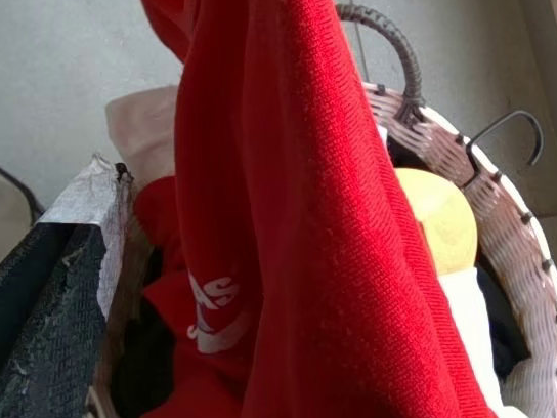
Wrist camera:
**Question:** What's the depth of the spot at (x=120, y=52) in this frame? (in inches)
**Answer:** 35.6 inches

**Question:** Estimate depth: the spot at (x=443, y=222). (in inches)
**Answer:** 18.4 inches

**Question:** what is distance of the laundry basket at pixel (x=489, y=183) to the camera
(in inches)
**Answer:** 20.0 inches

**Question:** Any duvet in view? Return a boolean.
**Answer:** False

